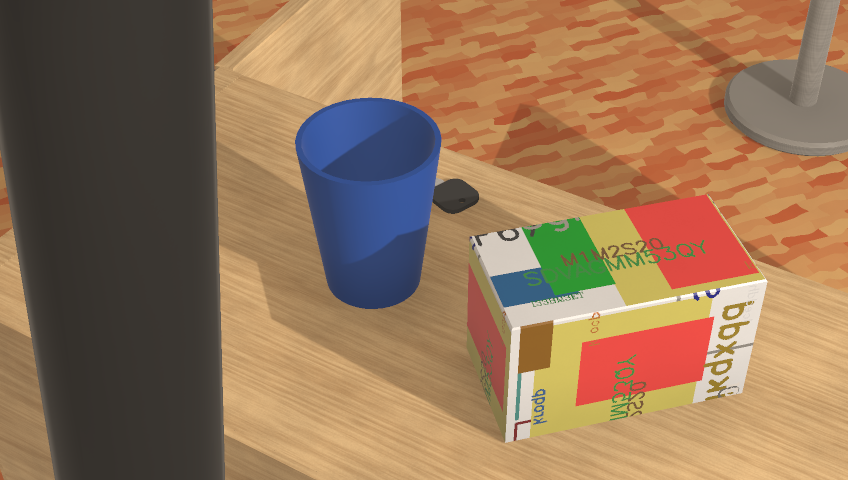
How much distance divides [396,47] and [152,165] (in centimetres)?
77.1

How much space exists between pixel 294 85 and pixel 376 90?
5.33 inches

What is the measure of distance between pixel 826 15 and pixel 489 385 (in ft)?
2.056

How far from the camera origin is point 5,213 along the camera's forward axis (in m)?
1.080

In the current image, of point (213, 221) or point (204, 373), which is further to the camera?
point (204, 373)

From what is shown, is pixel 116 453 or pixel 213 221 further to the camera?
pixel 116 453

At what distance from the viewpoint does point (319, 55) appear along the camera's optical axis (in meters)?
0.944

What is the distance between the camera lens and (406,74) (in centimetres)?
123.0

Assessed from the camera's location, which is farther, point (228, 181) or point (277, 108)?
point (277, 108)

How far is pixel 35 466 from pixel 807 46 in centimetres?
72.8

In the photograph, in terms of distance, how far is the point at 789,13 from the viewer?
130.9 centimetres

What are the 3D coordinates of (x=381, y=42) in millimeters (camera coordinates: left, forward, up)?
(33, 1029, 154)

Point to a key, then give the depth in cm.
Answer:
(454, 195), 74.2 cm

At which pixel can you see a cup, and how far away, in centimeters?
(370, 214), 62.5 centimeters

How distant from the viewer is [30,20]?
270mm

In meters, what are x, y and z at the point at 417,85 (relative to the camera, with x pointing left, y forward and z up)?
(0.006, 1.217, 0.143)

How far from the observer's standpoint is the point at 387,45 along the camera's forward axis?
40.97 inches

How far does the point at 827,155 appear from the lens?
113.4cm

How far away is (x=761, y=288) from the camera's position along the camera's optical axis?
1.922ft
